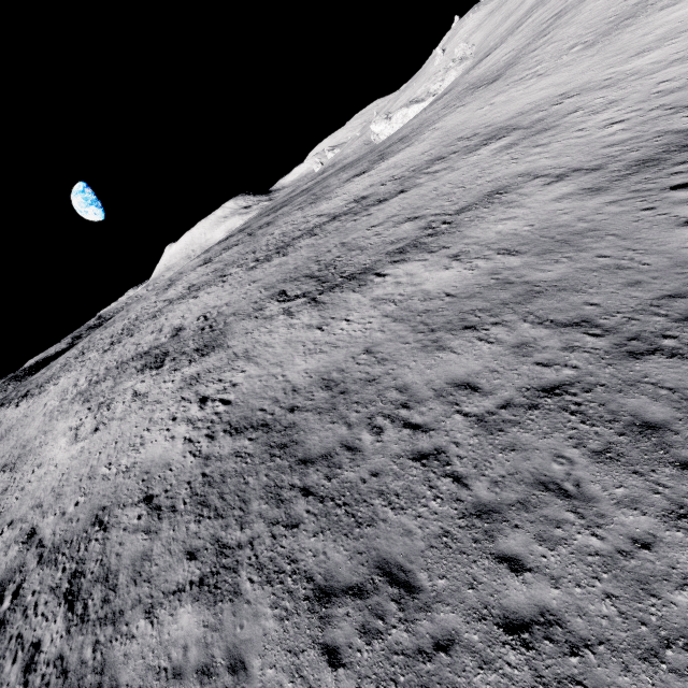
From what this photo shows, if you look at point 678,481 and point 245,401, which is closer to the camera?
point 678,481

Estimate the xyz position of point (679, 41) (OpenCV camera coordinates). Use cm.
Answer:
(2385, -2148, 2442)

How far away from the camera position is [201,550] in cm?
1070

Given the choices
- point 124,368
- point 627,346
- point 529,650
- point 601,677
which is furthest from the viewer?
point 124,368

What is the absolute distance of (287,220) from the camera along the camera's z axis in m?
52.3

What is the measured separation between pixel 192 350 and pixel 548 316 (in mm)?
23270

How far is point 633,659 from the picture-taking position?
5.34 metres

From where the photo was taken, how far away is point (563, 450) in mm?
8219

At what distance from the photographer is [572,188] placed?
17.8 meters

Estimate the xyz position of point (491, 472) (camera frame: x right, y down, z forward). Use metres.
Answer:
(3.68, 3.20, 8.56)

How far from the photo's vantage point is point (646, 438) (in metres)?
7.69

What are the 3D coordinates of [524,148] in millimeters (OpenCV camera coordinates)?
(12955, -14038, 24750)

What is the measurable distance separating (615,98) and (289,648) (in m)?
34.5

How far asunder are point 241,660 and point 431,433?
23.3 ft

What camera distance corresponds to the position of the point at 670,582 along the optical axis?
582 centimetres

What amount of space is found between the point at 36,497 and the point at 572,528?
88.6ft

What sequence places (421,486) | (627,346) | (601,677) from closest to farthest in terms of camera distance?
(601,677) → (421,486) → (627,346)

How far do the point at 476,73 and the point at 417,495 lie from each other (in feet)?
221

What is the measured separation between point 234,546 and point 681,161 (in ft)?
77.9

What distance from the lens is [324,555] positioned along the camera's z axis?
347 inches

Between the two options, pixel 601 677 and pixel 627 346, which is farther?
pixel 627 346

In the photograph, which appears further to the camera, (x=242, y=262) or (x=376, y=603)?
(x=242, y=262)

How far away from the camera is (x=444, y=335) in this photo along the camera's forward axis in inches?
530
